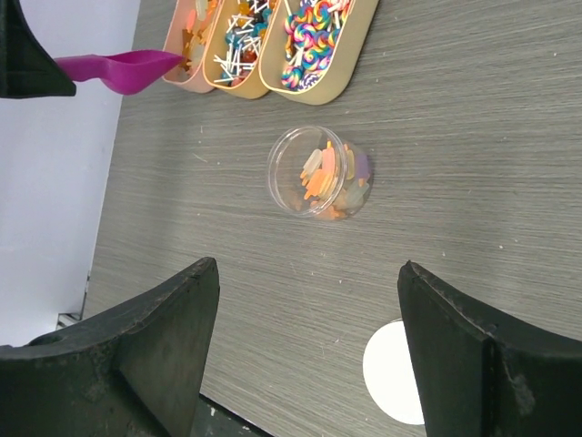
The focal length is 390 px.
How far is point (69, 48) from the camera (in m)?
0.687
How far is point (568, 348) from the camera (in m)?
0.068
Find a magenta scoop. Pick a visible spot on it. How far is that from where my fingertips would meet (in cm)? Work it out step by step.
Where the fingertips would meet: pixel (307, 271), depth: about 14.9 cm
Magenta scoop: pixel (128, 72), depth: about 44.8 cm
Ahead = object depth - fingertip depth = 44.8 - 14.9 = 29.9 cm
Right of the fingertips: about -21.1 cm
Down from the fingertips: about -19.1 cm
Straight-line distance = sqrt(ahead^2 + right^2 + down^2) = sqrt(29.9^2 + (-21.1)^2 + (-19.1)^2) = 41.3 cm
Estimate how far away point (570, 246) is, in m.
0.276
